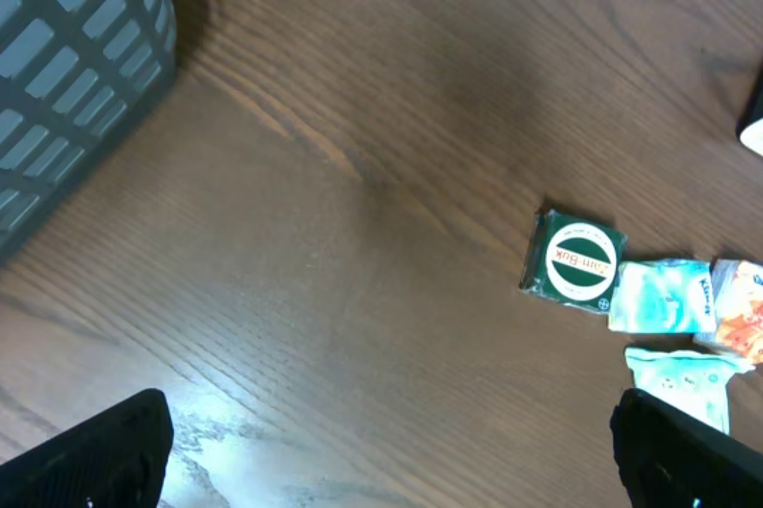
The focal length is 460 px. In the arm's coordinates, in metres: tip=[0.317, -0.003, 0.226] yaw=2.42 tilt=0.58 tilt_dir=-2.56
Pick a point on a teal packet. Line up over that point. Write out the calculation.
Teal packet: pixel (661, 304)
Where the gripper would land: (328, 335)
Gap right in the picture ≈ 0.238 m
Gap up in the picture ≈ 0.024 m
Picture right, in the arm's axes = (cos(yaw), sin(yaw)) = (cos(2.42), sin(2.42)) = (-0.751, 0.661)
Picture up, in the arm's axes = (-sin(yaw), cos(yaw)) = (-0.661, -0.751)
Move = gap right × picture right + gap up × picture up = 0.238 × (-0.751, 0.661) + 0.024 × (-0.661, -0.751) = (-0.195, 0.139) m
Target = tip + move = (0.317, -0.003) + (-0.195, 0.139) = (0.122, 0.136) m
Length of the move = √((-0.195)² + 0.139²) = 0.239 m
Already lined up (within 0.02 m)? 0.239 ≥ 0.02, so no
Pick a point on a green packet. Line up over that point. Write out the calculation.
Green packet: pixel (574, 254)
Where the gripper would land: (328, 335)
Gap right in the picture ≈ 0.172 m
Gap up in the picture ≈ 0.060 m
Picture right, in the arm's axes = (cos(yaw), sin(yaw)) = (cos(2.42), sin(2.42)) = (-0.751, 0.661)
Picture up, in the arm's axes = (-sin(yaw), cos(yaw)) = (-0.661, -0.751)
Move = gap right × picture right + gap up × picture up = 0.172 × (-0.751, 0.661) + 0.060 × (-0.661, -0.751) = (-0.169, 0.069) m
Target = tip + move = (0.317, -0.003) + (-0.169, 0.069) = (0.148, 0.066) m
Length of the move = √((-0.169)² + 0.069²) = 0.183 m
Already lined up (within 0.02 m)? 0.183 ≥ 0.02, so no
